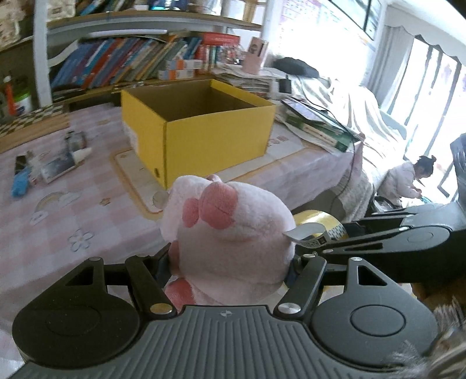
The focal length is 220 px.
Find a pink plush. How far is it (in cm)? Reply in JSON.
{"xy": [230, 253], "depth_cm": 9.8}
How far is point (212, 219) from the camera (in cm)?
9.8
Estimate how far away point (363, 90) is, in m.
2.166
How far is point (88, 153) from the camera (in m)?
0.371
